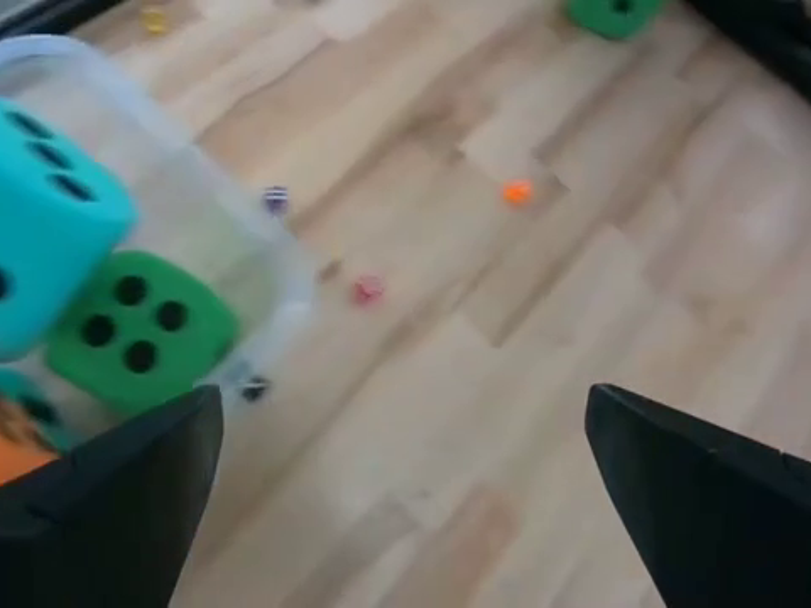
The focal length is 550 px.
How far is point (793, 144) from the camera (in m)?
0.518
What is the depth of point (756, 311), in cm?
45.0
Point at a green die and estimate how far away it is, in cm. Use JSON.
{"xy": [146, 331], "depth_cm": 27.6}
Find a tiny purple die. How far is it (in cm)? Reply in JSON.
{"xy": [274, 193], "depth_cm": 39.5}
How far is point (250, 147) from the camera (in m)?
0.415
